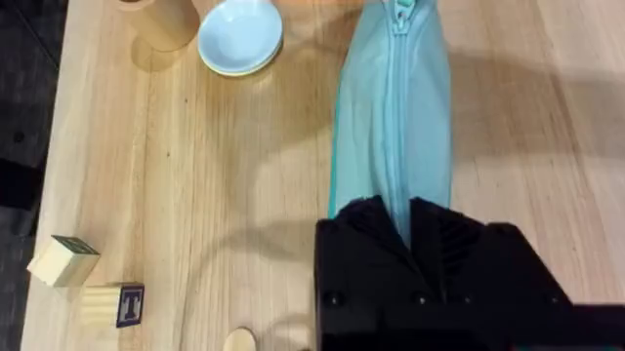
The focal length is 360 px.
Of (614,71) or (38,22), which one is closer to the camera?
(614,71)

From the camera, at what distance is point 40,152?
1.374m

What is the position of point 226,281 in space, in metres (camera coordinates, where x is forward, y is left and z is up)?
(0.278, 0.065, -0.080)

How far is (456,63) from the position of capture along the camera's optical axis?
0.974 feet

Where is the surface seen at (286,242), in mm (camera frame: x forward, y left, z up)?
(279, 18, -50)

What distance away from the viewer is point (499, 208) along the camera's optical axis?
0.861ft

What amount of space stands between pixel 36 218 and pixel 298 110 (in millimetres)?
1344

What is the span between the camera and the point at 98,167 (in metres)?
0.323

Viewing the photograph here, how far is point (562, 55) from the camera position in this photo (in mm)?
285

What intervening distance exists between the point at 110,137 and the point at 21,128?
57.82 inches

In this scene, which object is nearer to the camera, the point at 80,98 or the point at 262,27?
the point at 262,27

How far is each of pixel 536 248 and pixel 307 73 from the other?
22.6 cm

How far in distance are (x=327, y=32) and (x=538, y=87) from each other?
0.181 metres

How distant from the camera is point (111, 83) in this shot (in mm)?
345

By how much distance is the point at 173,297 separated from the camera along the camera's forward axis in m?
0.281

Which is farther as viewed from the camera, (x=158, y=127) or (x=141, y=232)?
(x=158, y=127)

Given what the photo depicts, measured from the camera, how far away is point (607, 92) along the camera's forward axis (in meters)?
0.272

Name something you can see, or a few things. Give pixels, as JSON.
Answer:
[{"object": "bag", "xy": [393, 107]}]
